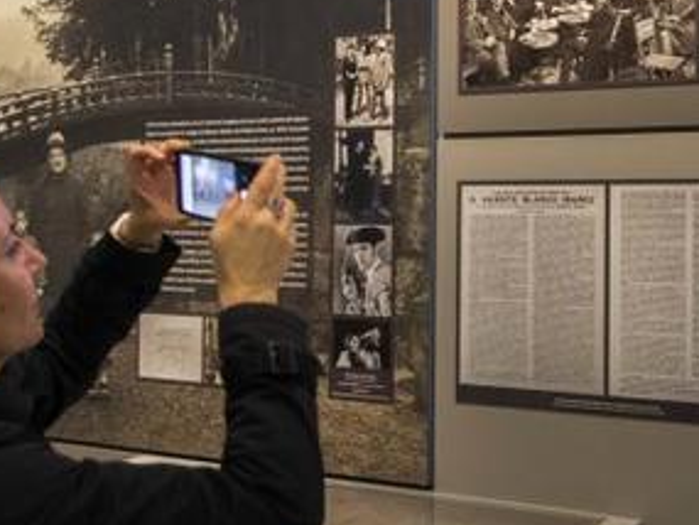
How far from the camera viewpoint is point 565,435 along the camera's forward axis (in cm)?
214

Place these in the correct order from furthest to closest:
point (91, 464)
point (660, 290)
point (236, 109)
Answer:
point (236, 109), point (660, 290), point (91, 464)

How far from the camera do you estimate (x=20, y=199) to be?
3082 millimetres

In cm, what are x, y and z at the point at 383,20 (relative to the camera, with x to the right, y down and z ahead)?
(9, -57, 235)

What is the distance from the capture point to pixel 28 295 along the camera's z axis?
1279mm

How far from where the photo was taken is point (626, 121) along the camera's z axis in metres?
2.01

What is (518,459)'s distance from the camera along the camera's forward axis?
221cm

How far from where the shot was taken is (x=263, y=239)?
1320mm

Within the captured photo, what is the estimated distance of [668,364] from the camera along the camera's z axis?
1.99 metres

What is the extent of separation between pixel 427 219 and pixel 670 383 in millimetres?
672

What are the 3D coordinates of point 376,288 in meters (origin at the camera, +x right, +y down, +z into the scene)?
(0.08, 0.06, 2.40)

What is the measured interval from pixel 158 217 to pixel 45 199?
1424mm

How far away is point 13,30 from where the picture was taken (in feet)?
10.1

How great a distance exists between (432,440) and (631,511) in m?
0.49

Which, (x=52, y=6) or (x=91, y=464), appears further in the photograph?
(x=52, y=6)

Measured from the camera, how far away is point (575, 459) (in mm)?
2132

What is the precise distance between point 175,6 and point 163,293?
2.46ft

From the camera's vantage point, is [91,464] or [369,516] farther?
[369,516]

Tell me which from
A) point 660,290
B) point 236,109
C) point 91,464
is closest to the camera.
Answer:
point 91,464

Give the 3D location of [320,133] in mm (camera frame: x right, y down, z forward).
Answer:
(-58, -314, 2471)

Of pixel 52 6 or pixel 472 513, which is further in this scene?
pixel 52 6

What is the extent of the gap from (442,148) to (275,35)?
22.0 inches

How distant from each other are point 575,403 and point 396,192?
64cm
